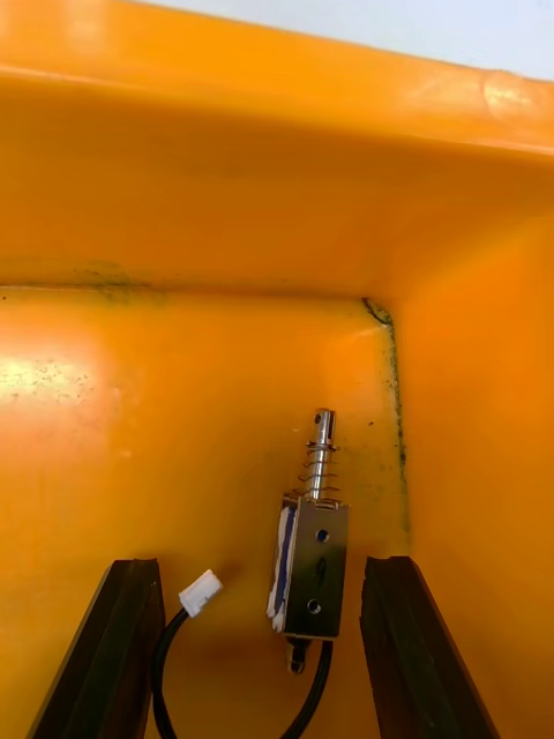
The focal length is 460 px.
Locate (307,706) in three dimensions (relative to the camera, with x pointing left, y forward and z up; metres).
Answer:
(-0.009, 0.100, -0.078)

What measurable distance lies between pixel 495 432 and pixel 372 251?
0.161ft

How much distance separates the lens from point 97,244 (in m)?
0.096

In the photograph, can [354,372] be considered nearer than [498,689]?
No

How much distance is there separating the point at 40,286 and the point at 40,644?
0.083m

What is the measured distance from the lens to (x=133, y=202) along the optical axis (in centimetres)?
8.1

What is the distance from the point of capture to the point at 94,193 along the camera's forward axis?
78 millimetres

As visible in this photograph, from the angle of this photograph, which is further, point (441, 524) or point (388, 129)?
point (441, 524)

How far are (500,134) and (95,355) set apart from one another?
0.320ft

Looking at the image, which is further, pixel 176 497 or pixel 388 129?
pixel 176 497

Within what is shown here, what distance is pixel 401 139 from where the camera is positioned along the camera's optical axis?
0.227 feet

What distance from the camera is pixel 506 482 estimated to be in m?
0.096

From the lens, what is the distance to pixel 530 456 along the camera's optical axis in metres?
0.090

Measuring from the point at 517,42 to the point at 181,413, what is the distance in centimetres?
20.3

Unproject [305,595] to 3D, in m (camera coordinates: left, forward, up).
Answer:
(-0.009, 0.101, -0.053)

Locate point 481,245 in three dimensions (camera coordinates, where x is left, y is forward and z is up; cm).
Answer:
(-4.7, 9.9, 2.5)

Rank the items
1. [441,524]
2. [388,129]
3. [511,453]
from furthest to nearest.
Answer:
1. [441,524]
2. [511,453]
3. [388,129]

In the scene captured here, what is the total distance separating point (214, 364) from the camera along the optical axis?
0.399 ft

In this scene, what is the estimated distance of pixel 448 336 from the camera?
0.114m

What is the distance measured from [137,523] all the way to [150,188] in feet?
0.252

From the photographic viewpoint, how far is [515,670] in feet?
0.306

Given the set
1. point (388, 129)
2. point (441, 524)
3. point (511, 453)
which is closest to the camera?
point (388, 129)

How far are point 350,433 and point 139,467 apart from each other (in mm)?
58
